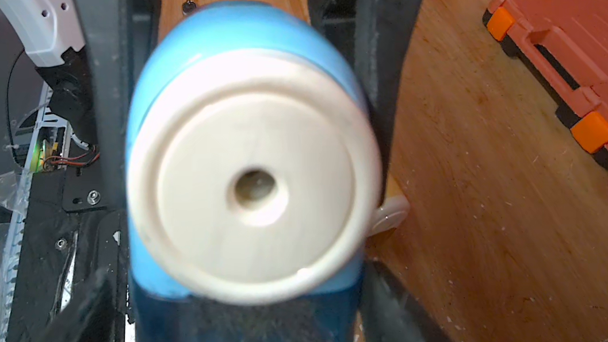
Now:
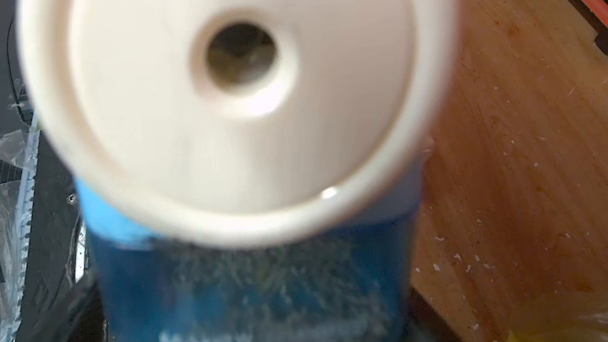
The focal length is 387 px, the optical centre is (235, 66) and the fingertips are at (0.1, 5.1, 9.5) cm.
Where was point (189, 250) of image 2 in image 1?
[206, 305]
